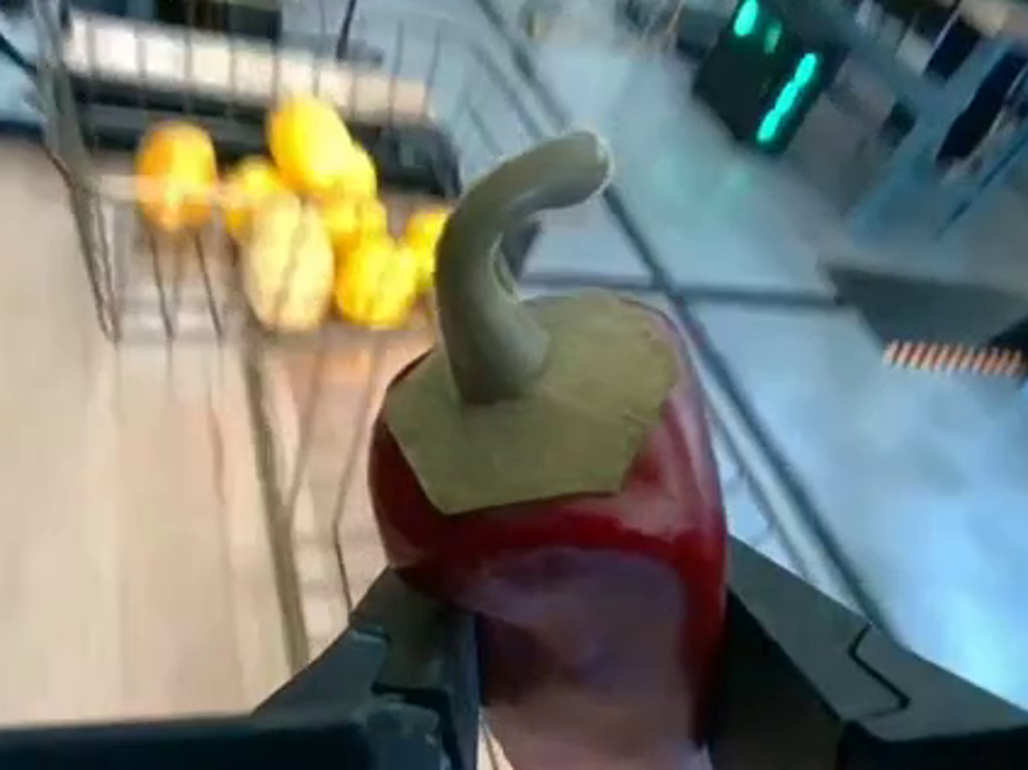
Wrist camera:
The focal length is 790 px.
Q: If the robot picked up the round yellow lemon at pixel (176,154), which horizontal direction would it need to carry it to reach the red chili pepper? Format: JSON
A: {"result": "right"}
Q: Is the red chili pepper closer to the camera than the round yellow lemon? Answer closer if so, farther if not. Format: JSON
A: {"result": "closer"}
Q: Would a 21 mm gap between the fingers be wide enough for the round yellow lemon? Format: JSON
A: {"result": false}
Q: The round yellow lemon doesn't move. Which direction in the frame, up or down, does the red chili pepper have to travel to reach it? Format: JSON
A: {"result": "up"}
